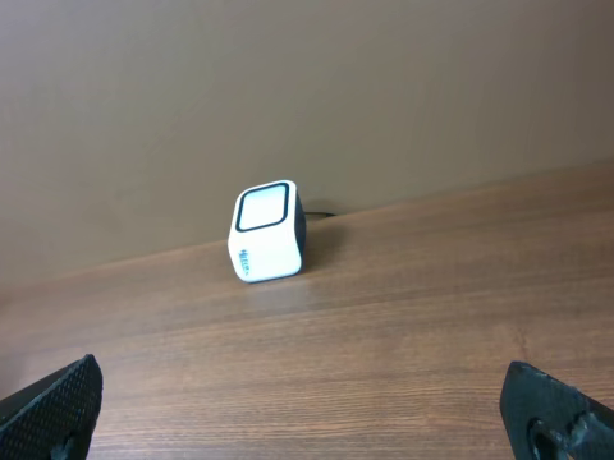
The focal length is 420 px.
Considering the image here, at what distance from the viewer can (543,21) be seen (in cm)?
49.1

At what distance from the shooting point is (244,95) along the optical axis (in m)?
0.584

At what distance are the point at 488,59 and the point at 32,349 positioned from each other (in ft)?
2.331

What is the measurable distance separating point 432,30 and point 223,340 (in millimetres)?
447

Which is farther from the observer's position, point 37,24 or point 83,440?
point 37,24

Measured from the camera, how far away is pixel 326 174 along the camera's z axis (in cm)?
62.3

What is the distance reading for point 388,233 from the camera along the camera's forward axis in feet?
1.793

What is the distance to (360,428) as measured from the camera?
302 mm

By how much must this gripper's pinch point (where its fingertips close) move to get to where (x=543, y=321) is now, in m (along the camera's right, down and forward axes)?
(0.194, 0.040, 0.245)

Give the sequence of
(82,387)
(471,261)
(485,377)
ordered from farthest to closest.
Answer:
(471,261), (485,377), (82,387)

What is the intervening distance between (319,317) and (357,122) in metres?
0.289

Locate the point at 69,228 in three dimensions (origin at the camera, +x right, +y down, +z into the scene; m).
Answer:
(-0.426, -0.003, 0.736)

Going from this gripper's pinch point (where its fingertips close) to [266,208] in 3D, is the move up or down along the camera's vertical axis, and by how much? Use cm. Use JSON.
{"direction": "up", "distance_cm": 6.2}

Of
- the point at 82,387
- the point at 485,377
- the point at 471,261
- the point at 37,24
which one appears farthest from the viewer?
the point at 37,24

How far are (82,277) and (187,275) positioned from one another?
0.255 metres

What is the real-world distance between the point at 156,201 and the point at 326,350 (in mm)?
433

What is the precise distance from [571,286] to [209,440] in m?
0.335

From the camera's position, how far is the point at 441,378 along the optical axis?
0.320m

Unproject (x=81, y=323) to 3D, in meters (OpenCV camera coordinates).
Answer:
(-0.320, 0.133, 0.581)

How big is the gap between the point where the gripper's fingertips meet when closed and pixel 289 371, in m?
0.296

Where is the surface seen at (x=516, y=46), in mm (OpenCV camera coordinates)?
(257, -226, 508)

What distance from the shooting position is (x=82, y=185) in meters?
0.691

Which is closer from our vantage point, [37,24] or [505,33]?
[505,33]

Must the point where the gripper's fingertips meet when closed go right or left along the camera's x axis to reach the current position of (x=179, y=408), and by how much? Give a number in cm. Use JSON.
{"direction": "left", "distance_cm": 11.5}

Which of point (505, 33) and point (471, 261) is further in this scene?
point (505, 33)

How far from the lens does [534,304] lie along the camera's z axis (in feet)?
1.181

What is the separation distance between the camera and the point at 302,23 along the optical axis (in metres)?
0.529
